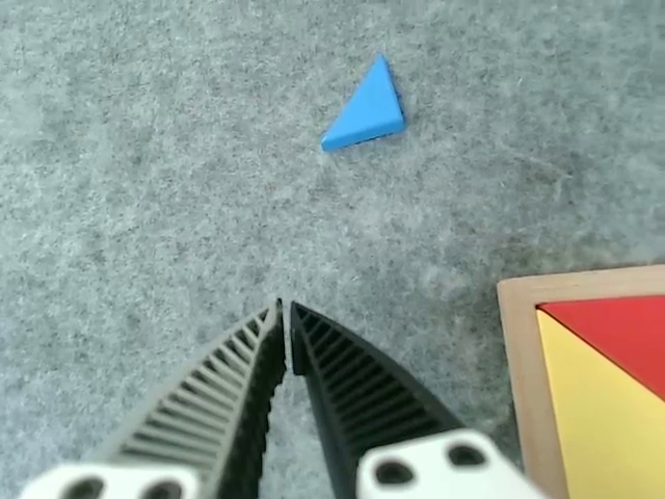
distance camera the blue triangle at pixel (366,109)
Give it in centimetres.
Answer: ~18.5 centimetres
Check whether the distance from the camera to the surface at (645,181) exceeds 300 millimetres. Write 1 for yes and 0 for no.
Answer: 0
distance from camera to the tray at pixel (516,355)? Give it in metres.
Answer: ~0.152 metres
